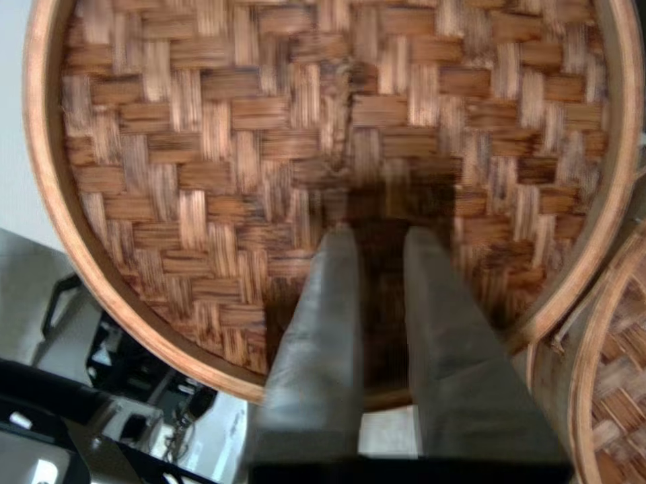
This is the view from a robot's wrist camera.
distance camera the bamboo steamer lid @ x=214, y=168
Spell it out.

Twenty centimetres

Give the 3D distance separating the bamboo steamer lid @ x=214, y=168 and the spot at x=324, y=99. Spell it out.

Six centimetres

Find the depth of the spot at x=617, y=96. Spell it out.

Nineteen centimetres

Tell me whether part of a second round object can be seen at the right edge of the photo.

Yes, part of one is visible.

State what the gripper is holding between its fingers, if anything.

Nothing visible between the fingers.

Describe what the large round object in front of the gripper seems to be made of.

It seems to be made of woven strips of bamboo or a similar wood-like material.

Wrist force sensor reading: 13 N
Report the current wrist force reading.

13 N

